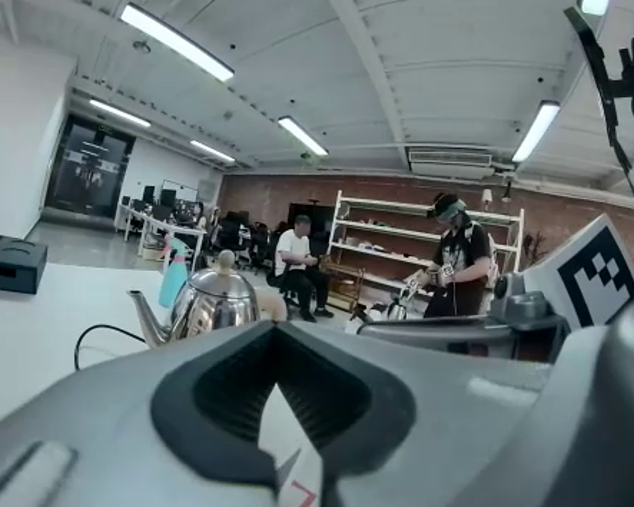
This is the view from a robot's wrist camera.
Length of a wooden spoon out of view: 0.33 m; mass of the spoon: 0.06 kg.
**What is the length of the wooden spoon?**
0.33 m

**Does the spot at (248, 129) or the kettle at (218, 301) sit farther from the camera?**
the spot at (248, 129)

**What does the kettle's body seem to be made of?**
Shiny metal

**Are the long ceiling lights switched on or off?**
Switched on

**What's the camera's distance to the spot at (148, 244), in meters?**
2.9 metres

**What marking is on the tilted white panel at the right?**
It has a black square marker with a blocky white pattern inside.

